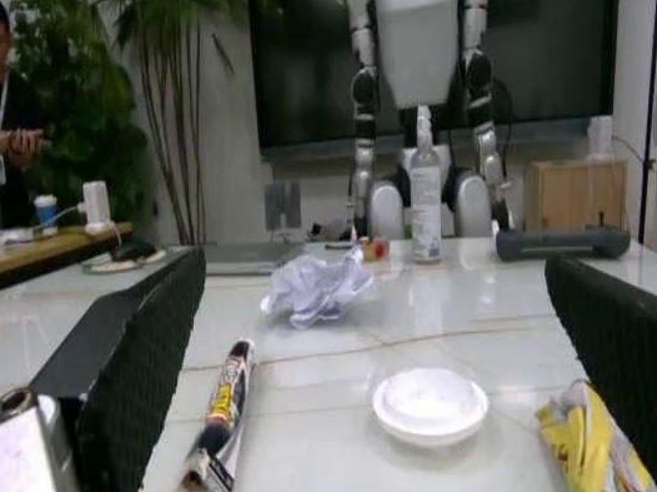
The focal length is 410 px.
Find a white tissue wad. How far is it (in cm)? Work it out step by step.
Location: (314, 287)
Edges: (259, 304), (369, 273)
Span in pixels = sqrt((369 - 259)**2 + (304 - 273)**2) = 114 px
Physical span ~ 15.4 cm
Depth = focal length * physical span / span in pixels = 410 * 15.4 / 114 = 55.4 cm
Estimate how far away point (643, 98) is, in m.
1.96
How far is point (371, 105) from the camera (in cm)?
109.5
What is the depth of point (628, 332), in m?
0.09
